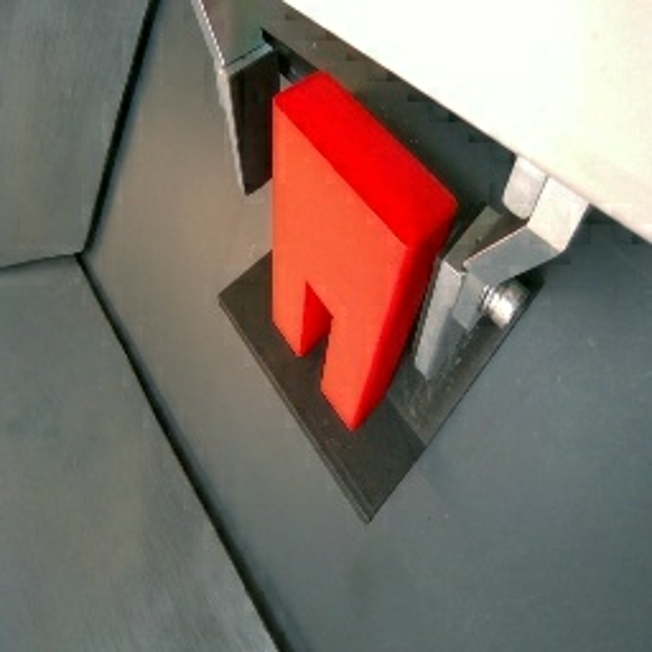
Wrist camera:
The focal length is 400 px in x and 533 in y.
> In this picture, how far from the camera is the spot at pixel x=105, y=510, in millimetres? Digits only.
285
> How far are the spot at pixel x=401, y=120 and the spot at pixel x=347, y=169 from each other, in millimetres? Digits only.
90
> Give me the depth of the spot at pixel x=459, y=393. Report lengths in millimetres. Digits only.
183
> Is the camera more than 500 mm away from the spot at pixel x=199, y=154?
No.
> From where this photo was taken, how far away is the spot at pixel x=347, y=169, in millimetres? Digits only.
121
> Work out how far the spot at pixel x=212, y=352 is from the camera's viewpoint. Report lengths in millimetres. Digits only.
281
